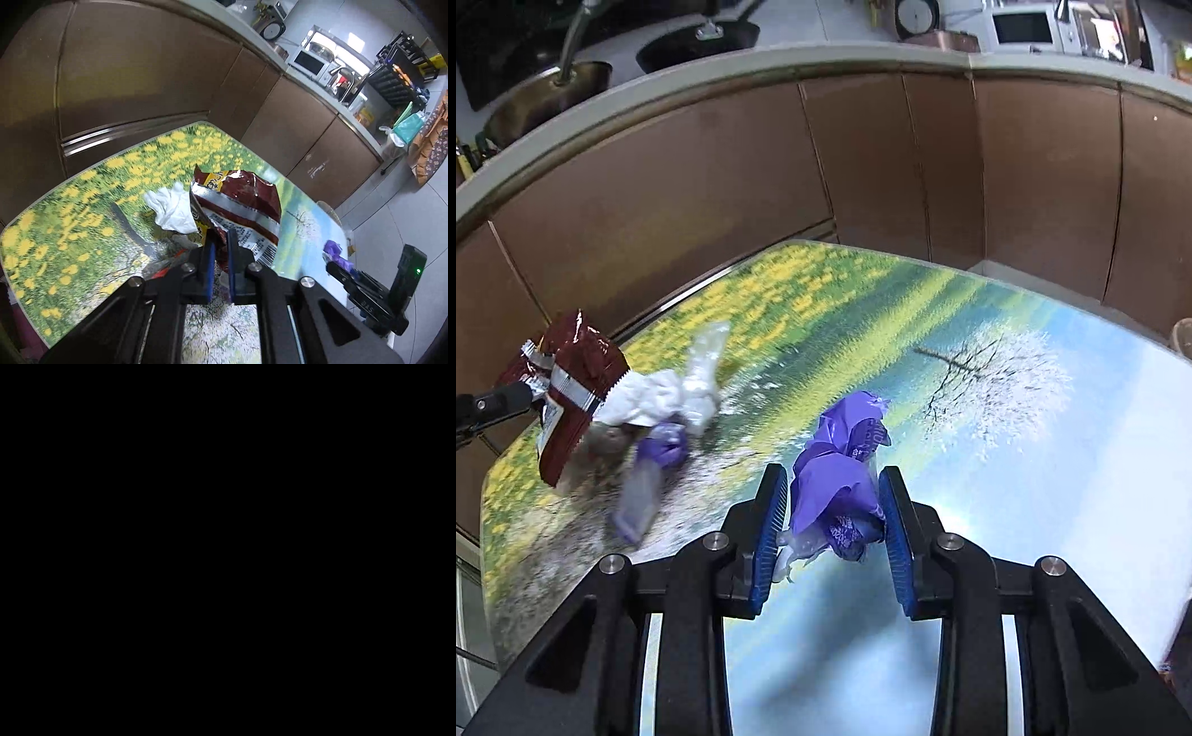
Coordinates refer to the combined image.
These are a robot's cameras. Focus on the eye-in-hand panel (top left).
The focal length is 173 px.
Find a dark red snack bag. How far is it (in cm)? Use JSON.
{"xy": [238, 204], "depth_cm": 12.6}
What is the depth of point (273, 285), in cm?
6.3
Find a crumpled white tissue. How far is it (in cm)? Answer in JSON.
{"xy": [175, 212], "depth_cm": 20.0}
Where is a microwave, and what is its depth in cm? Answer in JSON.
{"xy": [308, 63], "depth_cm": 111.6}
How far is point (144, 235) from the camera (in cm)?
20.4
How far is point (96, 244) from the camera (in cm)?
16.2
